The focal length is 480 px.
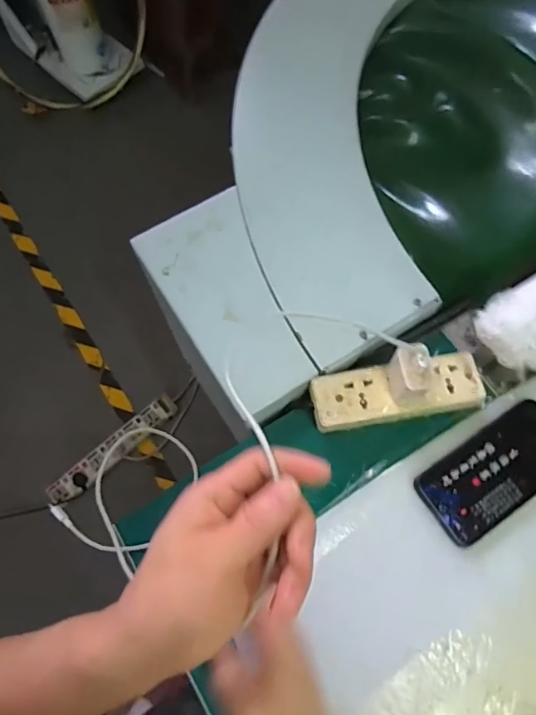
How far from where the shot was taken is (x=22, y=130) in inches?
57.54

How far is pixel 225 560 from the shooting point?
0.802ft

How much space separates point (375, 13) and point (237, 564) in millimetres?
749

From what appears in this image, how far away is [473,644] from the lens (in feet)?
1.38

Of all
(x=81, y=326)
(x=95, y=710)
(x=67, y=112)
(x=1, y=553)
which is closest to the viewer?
(x=95, y=710)

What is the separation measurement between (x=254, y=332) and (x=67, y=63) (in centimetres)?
150.2

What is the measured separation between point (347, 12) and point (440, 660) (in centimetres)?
79.2

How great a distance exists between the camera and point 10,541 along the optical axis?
1.17 meters

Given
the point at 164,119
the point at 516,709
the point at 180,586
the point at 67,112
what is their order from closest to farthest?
1. the point at 180,586
2. the point at 516,709
3. the point at 67,112
4. the point at 164,119

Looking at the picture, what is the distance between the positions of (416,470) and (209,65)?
4.875 feet

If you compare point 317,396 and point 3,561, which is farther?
point 3,561

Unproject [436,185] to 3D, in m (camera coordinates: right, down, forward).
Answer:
(0.229, -0.235, 0.656)

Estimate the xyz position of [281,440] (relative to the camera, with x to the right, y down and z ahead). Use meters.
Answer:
(0.014, 0.084, 0.486)

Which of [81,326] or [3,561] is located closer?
[3,561]

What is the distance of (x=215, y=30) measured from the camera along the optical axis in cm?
143.9

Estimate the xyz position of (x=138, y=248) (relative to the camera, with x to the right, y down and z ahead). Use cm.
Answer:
(-14.4, -12.2, 53.6)

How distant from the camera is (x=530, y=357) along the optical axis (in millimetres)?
391

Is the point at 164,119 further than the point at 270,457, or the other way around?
the point at 164,119

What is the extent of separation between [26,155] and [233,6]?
773mm

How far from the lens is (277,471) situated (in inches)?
10.53

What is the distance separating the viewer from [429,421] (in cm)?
50.1

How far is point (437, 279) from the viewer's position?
0.57 m

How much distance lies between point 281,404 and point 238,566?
0.25 metres
